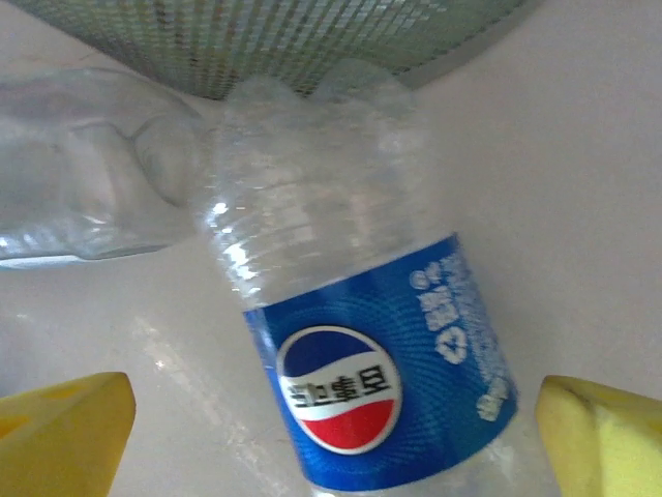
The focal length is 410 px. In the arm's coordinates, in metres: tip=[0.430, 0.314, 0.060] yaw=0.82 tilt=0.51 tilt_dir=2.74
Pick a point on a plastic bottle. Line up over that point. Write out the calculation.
Plastic bottle: pixel (372, 373)
Where the gripper would land: (334, 393)
Offset right in the image ≈ 0.011 m
Offset up in the image ≈ 0.010 m
Image right, in the arm's axes = (cos(yaw), sin(yaw)) = (cos(0.82), sin(0.82)) = (0.682, 0.731)
Image up, in the arm's axes = (-sin(yaw), cos(yaw)) = (-0.731, 0.682)
Move = offset right × image right + offset up × image up = 0.011 × (0.682, 0.731) + 0.010 × (-0.731, 0.682) = (0.000, 0.015) m
New position = tip + move = (0.430, 0.314) + (0.000, 0.015) = (0.430, 0.329) m
Length of the move = √(0.000² + 0.015²) = 0.015 m
Lined up before moving (within 0.02 m)? 0.015 < 0.02, so yes
